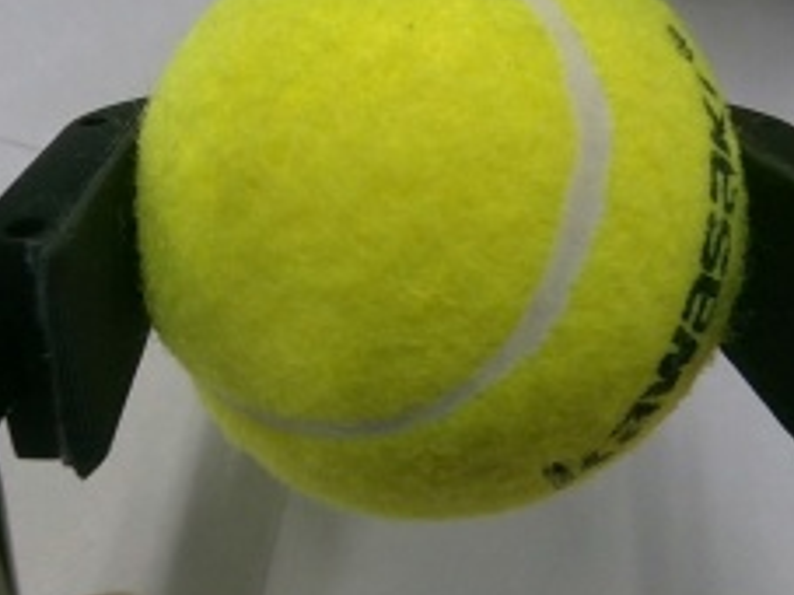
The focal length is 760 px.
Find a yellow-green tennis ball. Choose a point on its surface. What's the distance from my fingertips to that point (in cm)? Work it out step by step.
Where the fingertips would meet: at (404, 184), depth ≈ 10.8 cm
Yellow-green tennis ball: at (445, 229), depth ≈ 6.8 cm
Ahead = object depth - fingertip depth = 6.8 - 10.8 = -4.0 cm
Right of the fingertips ≈ 0.2 cm
Down from the fingertips ≈ 0.6 cm
Distance = √(ahead² + right² + down²) = √((-4.0)² + 0.2² + 0.6²) = 4.0 cm
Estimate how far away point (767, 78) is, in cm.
20.5
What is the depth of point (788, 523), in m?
0.146
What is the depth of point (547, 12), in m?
0.070
